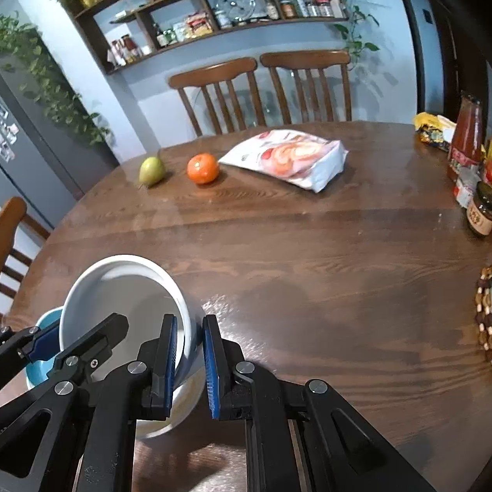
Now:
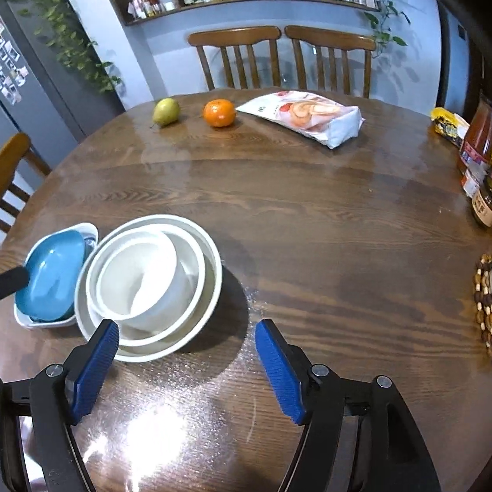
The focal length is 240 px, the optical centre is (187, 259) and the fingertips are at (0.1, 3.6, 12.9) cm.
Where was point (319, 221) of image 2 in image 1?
[308, 280]
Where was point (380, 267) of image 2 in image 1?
[372, 317]
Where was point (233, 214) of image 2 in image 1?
[222, 283]
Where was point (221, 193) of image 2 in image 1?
[209, 261]
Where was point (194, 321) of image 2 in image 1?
[191, 401]
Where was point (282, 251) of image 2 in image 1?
[272, 318]
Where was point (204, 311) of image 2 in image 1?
[199, 388]
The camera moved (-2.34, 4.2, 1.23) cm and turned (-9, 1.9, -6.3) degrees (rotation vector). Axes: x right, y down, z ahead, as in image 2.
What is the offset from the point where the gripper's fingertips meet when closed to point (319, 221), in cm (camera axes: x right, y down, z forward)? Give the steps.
In image 1: (308, 280)
Lens distortion: too large to triangulate
Depth by eye ~ 24.6 cm
Right of the camera ~ 15.3 cm
Down from the camera ~ -4.4 cm
From the fingertips = (right, down, depth) - fingertips = (15.3, -4.4, 24.6) - (0.1, 3.6, 12.9) = (15.2, -8.0, 11.7) cm
Between the fingers? no
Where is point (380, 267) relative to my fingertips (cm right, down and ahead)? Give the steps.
In image 1: (372, 317)
Lens distortion: too large to triangulate
Depth by eye ~ 19.6 cm
Right of the camera ~ 20.6 cm
Down from the camera ~ 0.8 cm
From the fingertips = (right, down, depth) - fingertips = (20.6, 0.8, 19.6) - (0.1, 3.6, 12.9) = (20.5, -2.8, 6.7) cm
Between the fingers? no
